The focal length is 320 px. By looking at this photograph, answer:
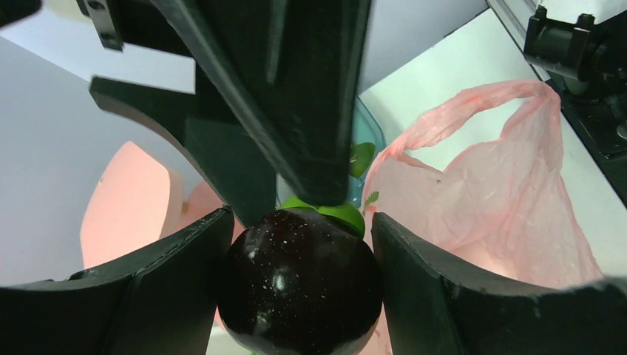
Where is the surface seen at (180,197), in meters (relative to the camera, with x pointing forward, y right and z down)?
(0.329, -0.136, 0.016)

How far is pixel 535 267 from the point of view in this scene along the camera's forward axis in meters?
0.295

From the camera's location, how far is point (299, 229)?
111mm

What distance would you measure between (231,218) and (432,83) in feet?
1.870

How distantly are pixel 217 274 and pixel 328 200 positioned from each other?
69 mm

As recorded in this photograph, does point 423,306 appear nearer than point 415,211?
Yes

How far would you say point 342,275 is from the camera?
0.106 meters

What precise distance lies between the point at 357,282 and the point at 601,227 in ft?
1.334

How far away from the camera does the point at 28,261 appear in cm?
51.1

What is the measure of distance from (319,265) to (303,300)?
12 mm

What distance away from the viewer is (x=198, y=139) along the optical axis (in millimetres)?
168

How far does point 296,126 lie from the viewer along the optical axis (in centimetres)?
8.2

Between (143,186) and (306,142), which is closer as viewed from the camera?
(306,142)

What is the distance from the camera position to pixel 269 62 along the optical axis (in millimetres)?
83

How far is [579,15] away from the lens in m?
0.309

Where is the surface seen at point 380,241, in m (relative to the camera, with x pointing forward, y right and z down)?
(0.127, 0.027, 0.024)

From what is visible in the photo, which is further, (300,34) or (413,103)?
(413,103)
